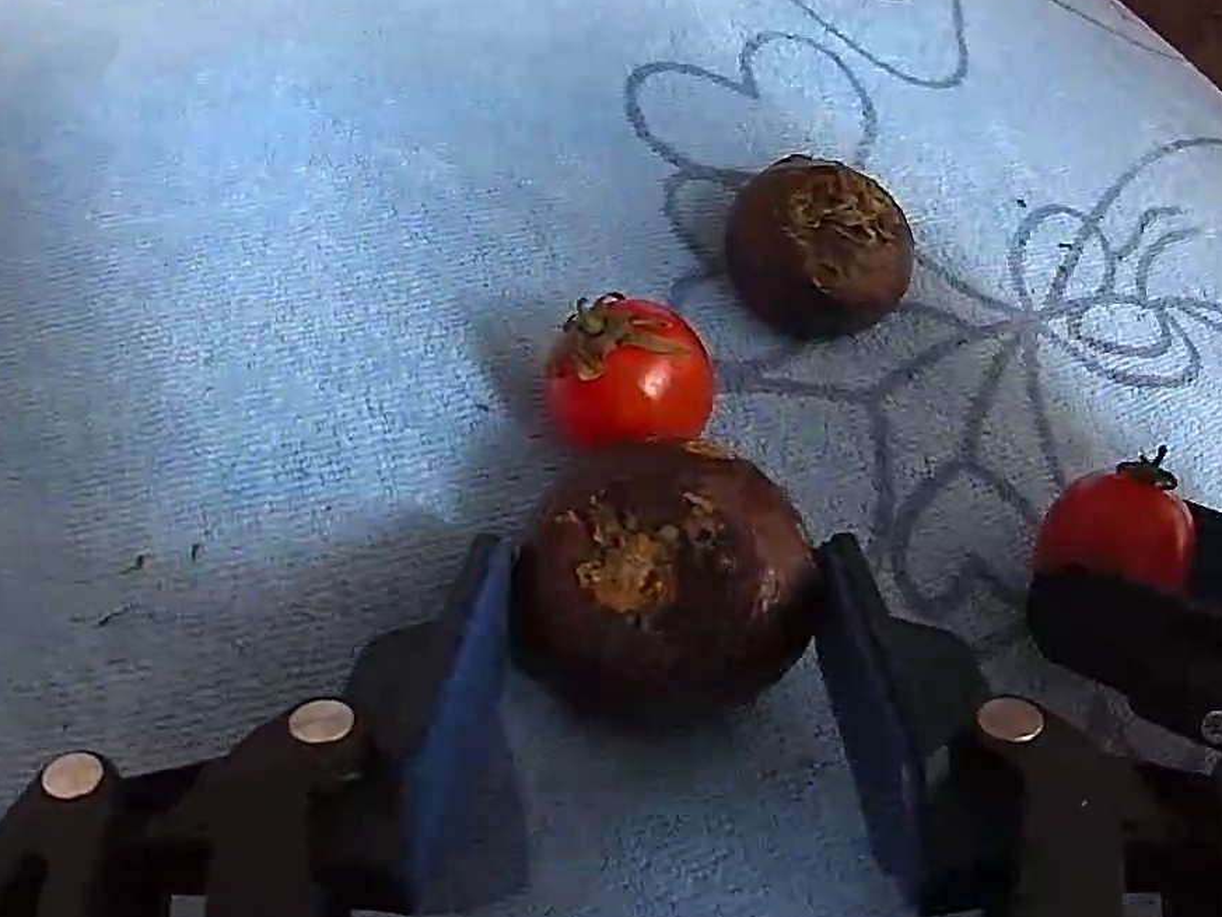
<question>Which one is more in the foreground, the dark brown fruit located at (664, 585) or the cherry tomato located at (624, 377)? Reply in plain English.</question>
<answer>the dark brown fruit</answer>
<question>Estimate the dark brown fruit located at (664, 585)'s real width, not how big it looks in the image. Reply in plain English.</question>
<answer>I'd say 4.1 cm.</answer>
